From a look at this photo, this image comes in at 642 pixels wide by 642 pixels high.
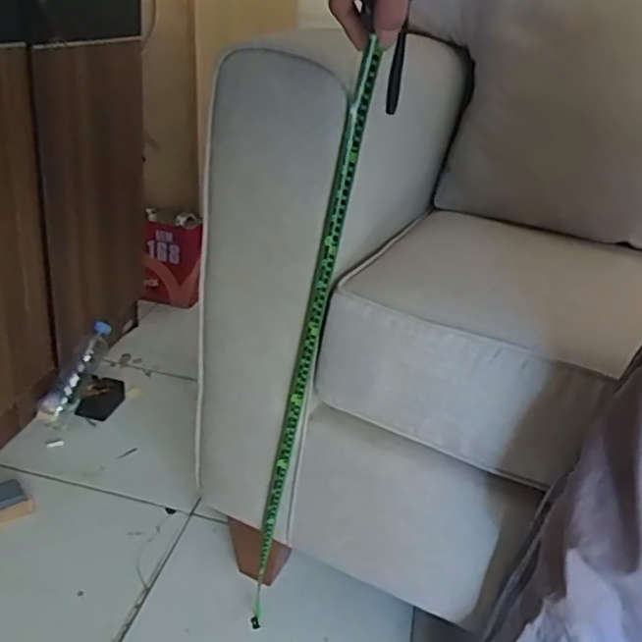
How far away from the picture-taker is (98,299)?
1569mm

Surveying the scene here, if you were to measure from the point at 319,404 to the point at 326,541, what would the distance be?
0.189m

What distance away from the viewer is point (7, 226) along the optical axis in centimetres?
108.9

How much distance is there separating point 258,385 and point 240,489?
0.171 meters

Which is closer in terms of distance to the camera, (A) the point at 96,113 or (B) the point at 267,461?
(B) the point at 267,461

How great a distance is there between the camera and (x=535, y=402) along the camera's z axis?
2.071 feet

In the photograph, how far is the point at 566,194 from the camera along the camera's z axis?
91.0 centimetres

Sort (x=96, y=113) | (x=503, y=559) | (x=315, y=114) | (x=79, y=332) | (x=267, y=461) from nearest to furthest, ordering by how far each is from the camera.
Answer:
(x=315, y=114) < (x=503, y=559) < (x=267, y=461) < (x=96, y=113) < (x=79, y=332)

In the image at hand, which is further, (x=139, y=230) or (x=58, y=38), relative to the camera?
(x=139, y=230)

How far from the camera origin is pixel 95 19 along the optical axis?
1139mm

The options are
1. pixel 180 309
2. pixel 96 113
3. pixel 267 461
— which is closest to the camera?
pixel 267 461

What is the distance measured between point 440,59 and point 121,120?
2.516 feet

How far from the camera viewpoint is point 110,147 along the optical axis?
4.562 feet

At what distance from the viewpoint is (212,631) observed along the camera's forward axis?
35.93 inches

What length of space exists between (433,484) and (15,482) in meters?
0.736

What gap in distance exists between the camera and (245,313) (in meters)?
0.721

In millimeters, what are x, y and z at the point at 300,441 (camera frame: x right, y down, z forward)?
(-24, 146, 774)

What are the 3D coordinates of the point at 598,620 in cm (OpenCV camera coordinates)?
(22.8, 24.7, 52.6)

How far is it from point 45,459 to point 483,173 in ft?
2.985

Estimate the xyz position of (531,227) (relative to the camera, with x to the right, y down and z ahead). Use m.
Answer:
(0.307, -0.137, 0.932)

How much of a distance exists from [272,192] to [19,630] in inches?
27.39

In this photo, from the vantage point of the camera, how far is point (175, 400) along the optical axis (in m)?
1.383

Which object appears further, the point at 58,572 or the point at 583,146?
the point at 58,572
